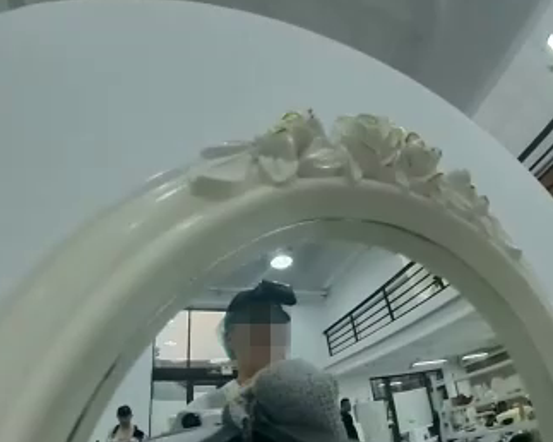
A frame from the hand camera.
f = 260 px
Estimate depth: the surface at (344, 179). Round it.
7 in

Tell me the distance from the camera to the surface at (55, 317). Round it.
3 in

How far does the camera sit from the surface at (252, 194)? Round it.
6 in

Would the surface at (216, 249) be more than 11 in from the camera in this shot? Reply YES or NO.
NO

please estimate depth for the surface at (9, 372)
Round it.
2 in

